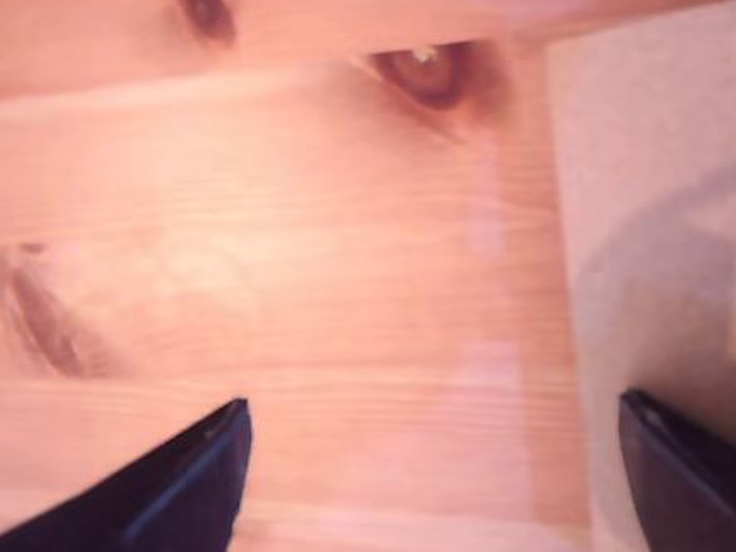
Relative to the spot at pixel [529, 398], how far back does the spot at pixel [14, 492] sit? Measure in mm. Answer: 79mm
Relative to the spot at pixel [236, 24], how far back does the spot at pixel [67, 265] sit? Measure in mm. Answer: 41mm
Relative to the spot at pixel [532, 318], how far back does the spot at pixel [87, 203] sit? Measure in mm. Answer: 47mm
For the log: distance between the spot at pixel [62, 241] and the spot at pixel [67, 265]? Measure in mm. Answer: 8mm
Need depth of the spot at pixel [62, 241] from the camera. Measure in mm. Answer: 258mm
How far is the spot at pixel [532, 318] to the spot at pixel [87, 203]? Measure in mm. Answer: 149mm
